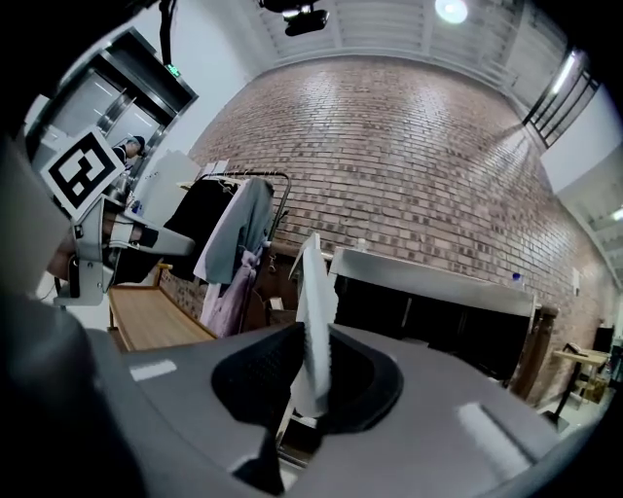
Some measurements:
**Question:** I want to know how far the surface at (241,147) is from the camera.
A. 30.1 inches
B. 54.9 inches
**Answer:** B

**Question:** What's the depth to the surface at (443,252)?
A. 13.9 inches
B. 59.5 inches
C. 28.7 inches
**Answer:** C

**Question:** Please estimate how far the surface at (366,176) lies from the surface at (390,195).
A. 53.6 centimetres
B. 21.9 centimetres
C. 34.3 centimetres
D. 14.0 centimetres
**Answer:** B

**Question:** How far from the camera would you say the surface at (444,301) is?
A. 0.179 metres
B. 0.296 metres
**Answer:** B

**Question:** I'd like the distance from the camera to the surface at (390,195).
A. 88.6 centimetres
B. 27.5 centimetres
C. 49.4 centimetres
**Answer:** A

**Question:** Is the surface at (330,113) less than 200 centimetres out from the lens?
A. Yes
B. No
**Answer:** A

